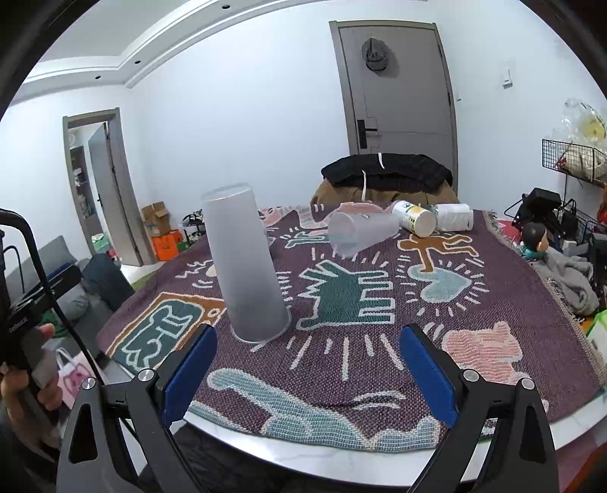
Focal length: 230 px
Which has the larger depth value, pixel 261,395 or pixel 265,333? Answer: pixel 265,333
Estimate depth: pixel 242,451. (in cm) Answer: 15.1
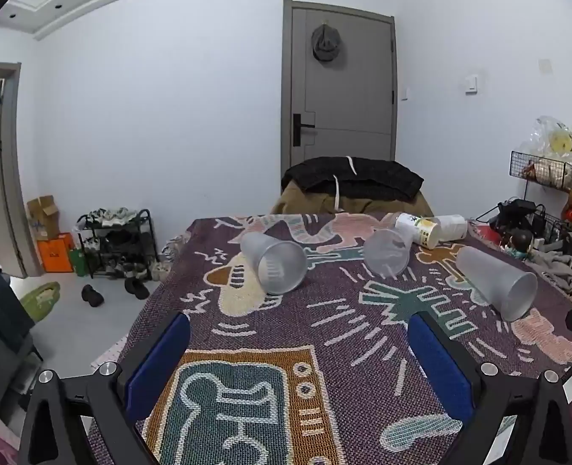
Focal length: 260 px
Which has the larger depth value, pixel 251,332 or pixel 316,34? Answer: pixel 316,34
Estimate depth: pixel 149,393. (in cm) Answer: 6.6
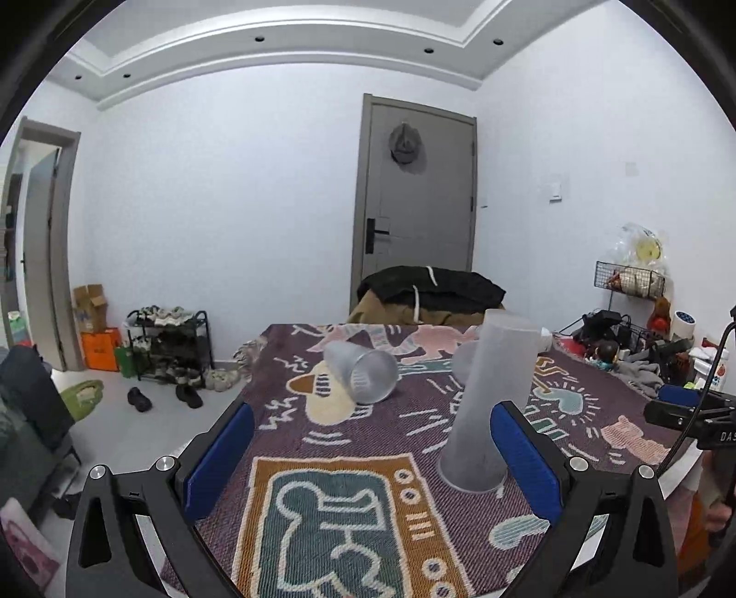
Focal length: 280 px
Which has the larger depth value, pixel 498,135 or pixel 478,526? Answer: pixel 498,135
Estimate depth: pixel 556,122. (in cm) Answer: 92.3
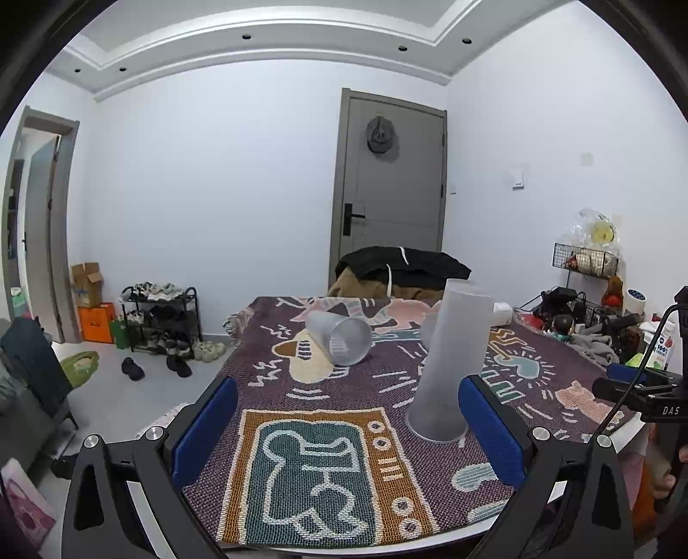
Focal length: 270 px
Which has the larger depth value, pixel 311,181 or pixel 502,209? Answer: pixel 311,181
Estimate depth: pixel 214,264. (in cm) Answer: 175.7
